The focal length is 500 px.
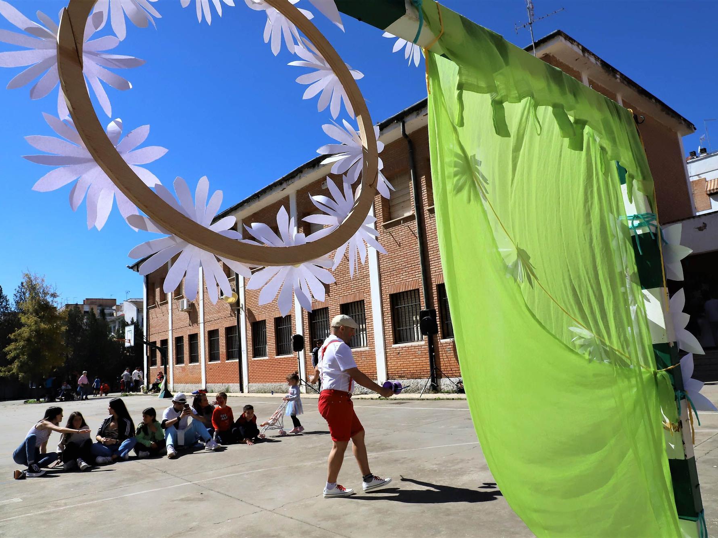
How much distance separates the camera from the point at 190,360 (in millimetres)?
25511

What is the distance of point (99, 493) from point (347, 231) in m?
5.04

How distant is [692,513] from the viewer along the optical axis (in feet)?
6.81

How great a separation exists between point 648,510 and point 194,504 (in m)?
3.70

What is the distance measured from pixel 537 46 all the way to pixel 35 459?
41.5ft

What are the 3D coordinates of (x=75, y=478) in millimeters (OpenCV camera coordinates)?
(-3457, 2552, 6092)

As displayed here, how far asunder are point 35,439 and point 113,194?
6992mm

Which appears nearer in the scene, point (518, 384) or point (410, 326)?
point (518, 384)

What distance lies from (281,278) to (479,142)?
990mm

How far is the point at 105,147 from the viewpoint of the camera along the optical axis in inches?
42.4

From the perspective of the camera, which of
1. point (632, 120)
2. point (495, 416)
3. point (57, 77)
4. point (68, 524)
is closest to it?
point (57, 77)

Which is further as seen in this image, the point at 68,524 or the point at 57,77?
the point at 68,524

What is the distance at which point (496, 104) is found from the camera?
1.87 metres

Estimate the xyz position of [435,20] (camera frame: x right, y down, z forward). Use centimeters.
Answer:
(27, -87, 176)

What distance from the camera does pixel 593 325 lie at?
211 cm

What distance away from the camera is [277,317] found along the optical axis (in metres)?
19.1

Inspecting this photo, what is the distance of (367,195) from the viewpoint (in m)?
1.70

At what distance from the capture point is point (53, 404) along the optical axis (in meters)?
25.1

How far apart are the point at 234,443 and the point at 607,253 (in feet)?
23.1

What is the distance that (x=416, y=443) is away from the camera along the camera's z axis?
637cm

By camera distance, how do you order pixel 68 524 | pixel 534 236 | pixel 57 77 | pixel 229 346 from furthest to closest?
pixel 229 346 → pixel 68 524 → pixel 534 236 → pixel 57 77

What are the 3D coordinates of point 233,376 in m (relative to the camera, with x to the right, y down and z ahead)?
(-5.40, 4.64, 21.53)
